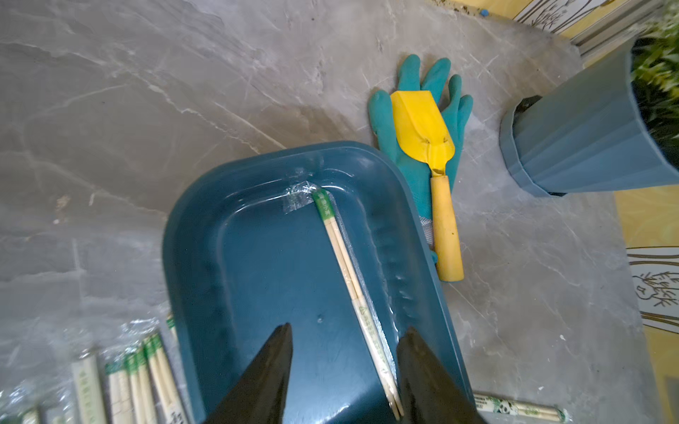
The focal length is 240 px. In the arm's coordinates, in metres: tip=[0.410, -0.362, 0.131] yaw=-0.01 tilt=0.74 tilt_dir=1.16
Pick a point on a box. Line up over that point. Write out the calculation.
Box: at (256, 275)
Going straight down, the gripper lands at: (295, 297)
Error right in the image: about -0.032 m
Error up in the image: about 0.017 m
Image right, in the arm's axes = (cos(yaw), sin(yaw)) = (cos(-0.01), sin(-0.01)) = (1.000, -0.010)
Image up, in the arm's axes = (-sin(yaw), cos(yaw)) = (0.010, 1.000)
Move = error right * image right + error up * image up = -0.032 * (1.000, -0.010) + 0.017 * (0.010, 1.000) = (-0.032, 0.017) m
New position = tip + move = (0.410, -0.362) + (-0.032, 0.017) = (0.378, -0.345) m
Distance to move = sqrt((-0.032)^2 + 0.017^2) = 0.036 m
Already lined up (within 0.02 m)? 0.036 >= 0.02, so no
